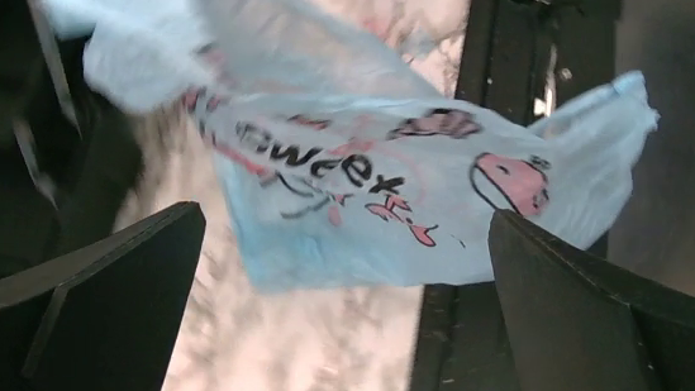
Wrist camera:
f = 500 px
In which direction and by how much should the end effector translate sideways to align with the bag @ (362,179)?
0.3 inches to the right
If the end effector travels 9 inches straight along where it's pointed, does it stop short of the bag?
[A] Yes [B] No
B
